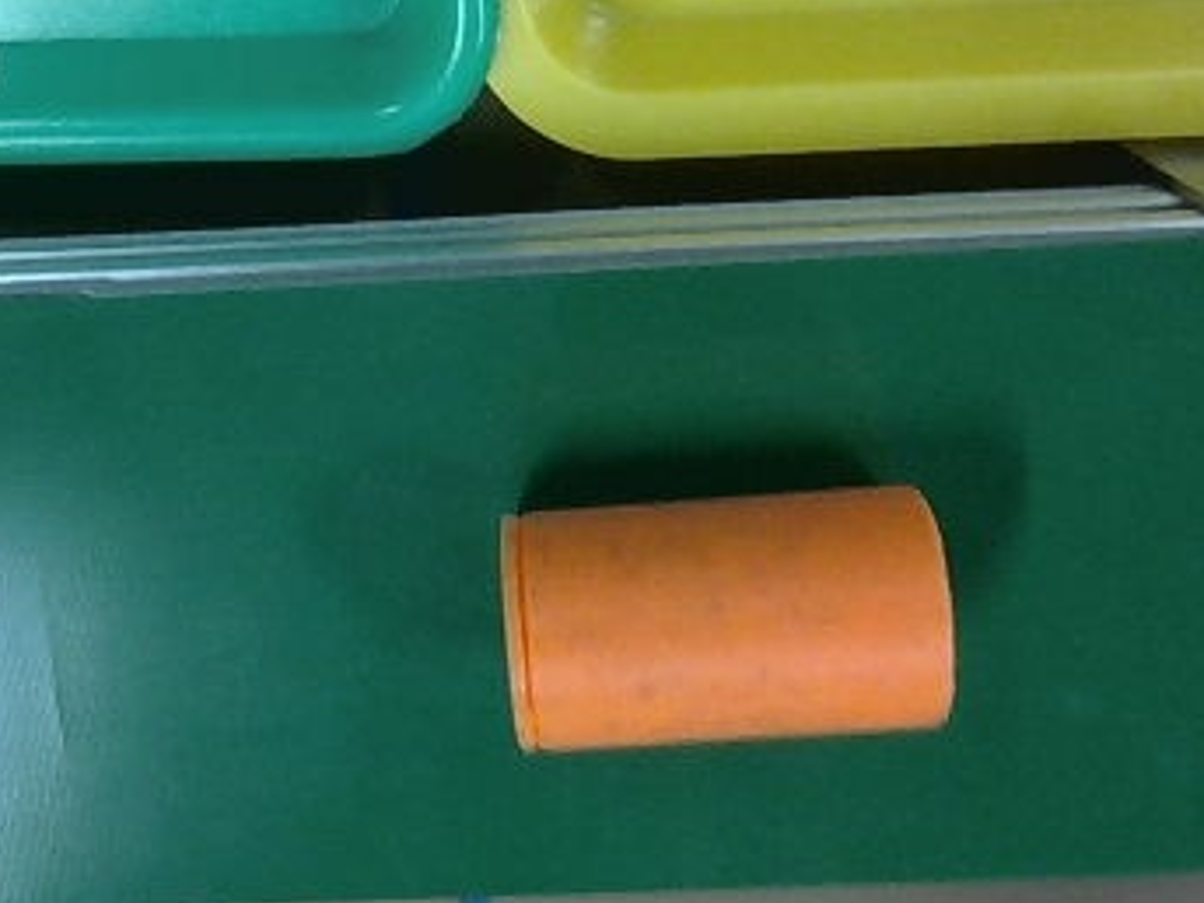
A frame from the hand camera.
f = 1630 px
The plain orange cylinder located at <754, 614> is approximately 5 centimeters in width.
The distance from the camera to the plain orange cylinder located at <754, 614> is 30 centimeters.
